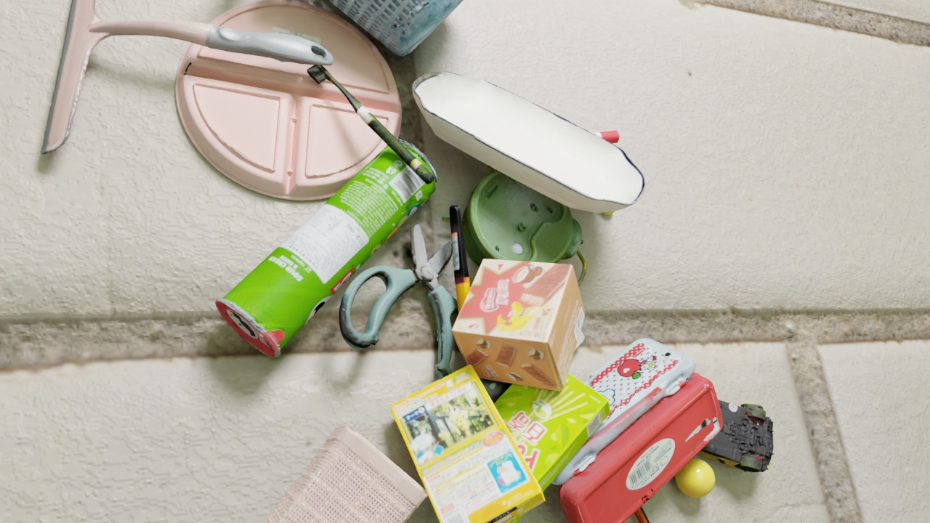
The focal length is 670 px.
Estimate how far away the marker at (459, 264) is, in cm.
66.8
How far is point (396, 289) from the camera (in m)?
0.635
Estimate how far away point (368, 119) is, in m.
0.645
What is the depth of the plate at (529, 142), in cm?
70.8
